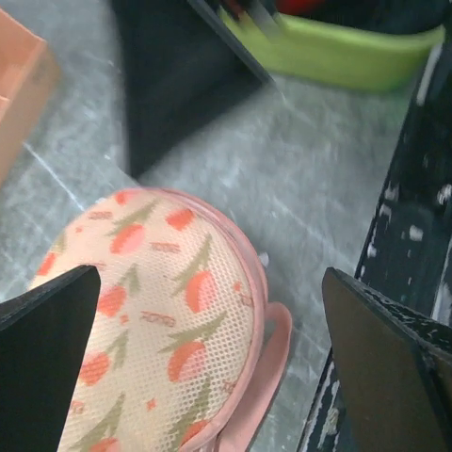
In gripper-forward terms, how far away is the laundry bag at (181, 371) from the tips? 1.2 cm
Say whether the arm needs to shift left or right to align with the laundry bag at (181, 371). Left
is the green basket at (339, 56) on the gripper's right side
Reply YES or NO. YES
Does the TCP fall short of the green basket at (339, 56) after 50 cm along its heading? Reply YES or NO. NO
